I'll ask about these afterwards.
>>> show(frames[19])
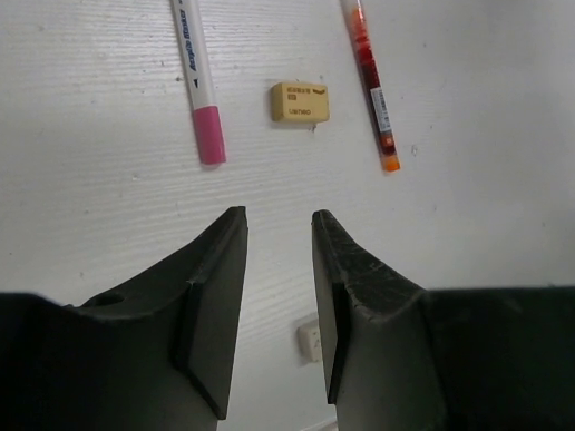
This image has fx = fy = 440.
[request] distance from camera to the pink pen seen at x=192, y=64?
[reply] 22.8 cm
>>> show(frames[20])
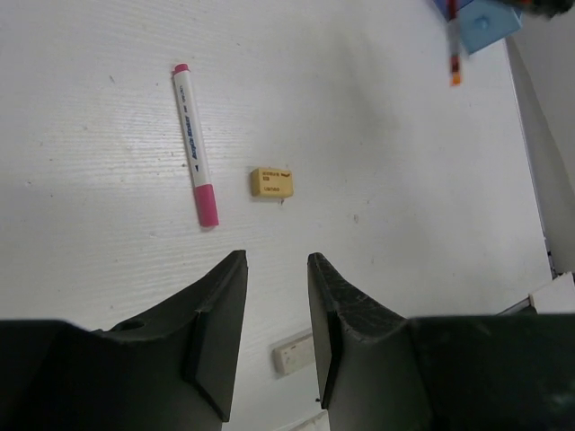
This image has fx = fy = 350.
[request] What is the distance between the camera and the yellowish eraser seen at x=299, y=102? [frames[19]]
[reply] 25.4 cm
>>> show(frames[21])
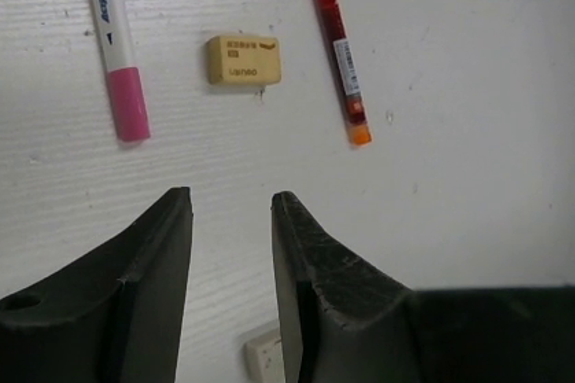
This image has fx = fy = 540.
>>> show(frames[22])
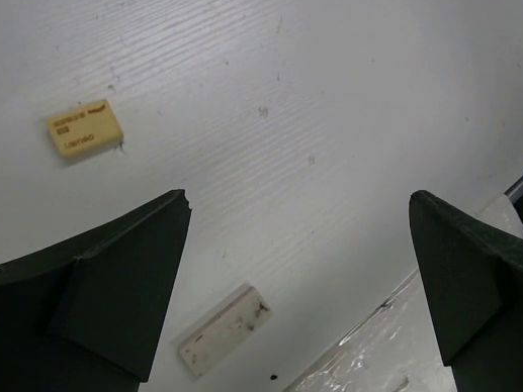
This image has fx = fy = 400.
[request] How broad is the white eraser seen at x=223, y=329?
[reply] 2.3 cm
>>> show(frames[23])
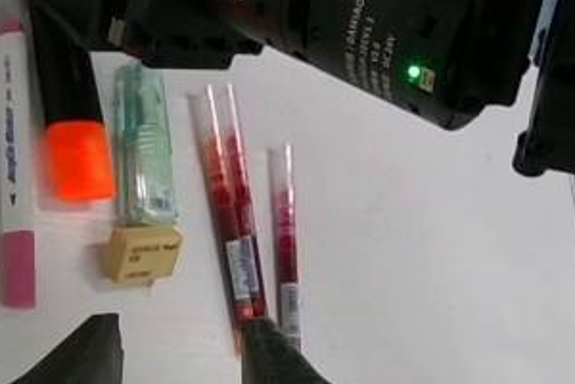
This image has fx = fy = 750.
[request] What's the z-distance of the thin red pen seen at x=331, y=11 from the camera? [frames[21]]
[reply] 28.7 cm
